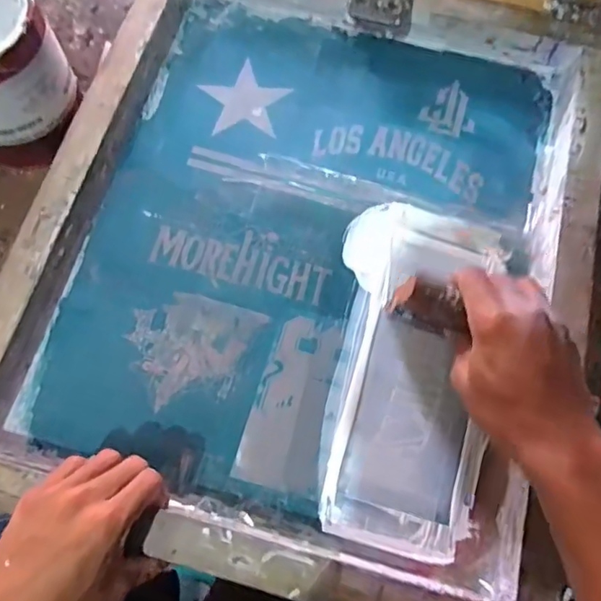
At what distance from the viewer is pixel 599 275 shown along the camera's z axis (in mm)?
484

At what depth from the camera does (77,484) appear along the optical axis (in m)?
0.331

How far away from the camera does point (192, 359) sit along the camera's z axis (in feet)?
1.457

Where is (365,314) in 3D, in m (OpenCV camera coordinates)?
(0.056, 0.012, 0.463)

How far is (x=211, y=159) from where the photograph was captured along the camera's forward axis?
0.504 m

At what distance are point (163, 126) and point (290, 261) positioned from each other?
0.187 m

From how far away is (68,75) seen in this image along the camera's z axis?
1.478 ft

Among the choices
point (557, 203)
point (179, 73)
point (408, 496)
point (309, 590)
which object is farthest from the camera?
point (179, 73)

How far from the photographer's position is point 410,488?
1.378 feet

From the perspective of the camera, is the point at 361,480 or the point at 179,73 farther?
the point at 179,73

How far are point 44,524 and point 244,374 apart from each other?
0.181 metres

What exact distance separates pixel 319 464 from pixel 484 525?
0.132 meters

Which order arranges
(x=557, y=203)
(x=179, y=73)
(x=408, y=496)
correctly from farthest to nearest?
(x=179, y=73), (x=557, y=203), (x=408, y=496)

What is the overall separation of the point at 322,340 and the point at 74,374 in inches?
8.15

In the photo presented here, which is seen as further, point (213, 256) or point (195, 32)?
point (195, 32)

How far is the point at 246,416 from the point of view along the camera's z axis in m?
0.431

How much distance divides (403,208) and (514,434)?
241 millimetres

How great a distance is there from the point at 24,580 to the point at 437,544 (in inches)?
11.16

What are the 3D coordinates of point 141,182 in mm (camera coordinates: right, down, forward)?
(-149, -110, 489)

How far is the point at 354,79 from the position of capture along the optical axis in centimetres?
54.1

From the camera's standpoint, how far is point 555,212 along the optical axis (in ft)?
1.539

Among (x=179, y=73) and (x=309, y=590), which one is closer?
(x=309, y=590)

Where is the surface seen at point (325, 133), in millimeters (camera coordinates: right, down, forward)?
(24, -164, 517)
